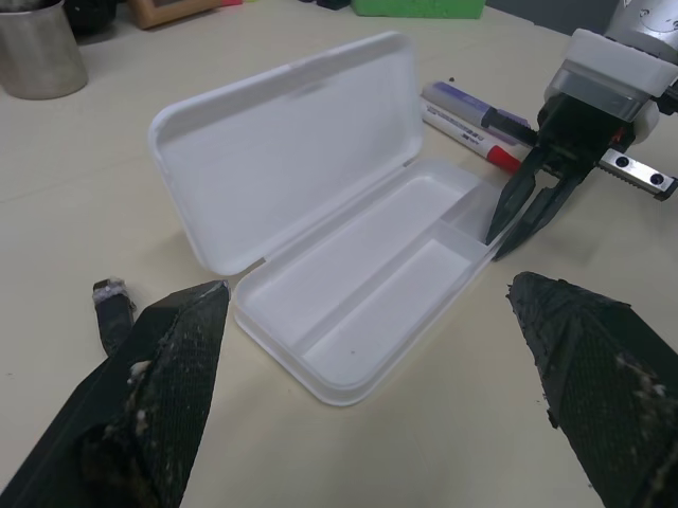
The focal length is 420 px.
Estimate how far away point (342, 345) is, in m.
0.230
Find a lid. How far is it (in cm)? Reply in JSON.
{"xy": [260, 156], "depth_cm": 24.2}
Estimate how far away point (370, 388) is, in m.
0.219
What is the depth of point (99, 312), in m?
0.211
